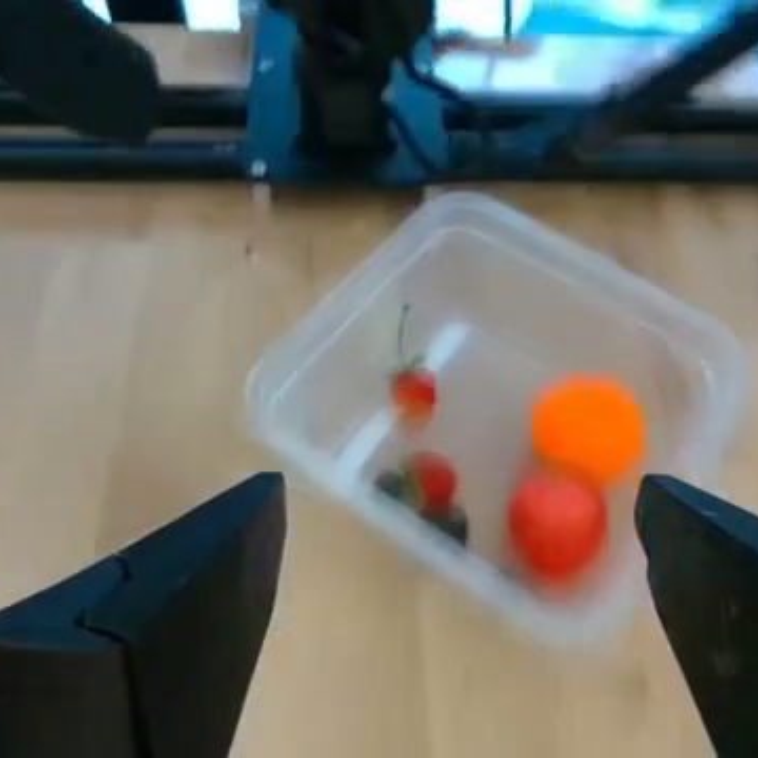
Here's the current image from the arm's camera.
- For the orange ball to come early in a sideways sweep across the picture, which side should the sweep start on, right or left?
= right
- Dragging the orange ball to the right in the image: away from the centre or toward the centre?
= away from the centre
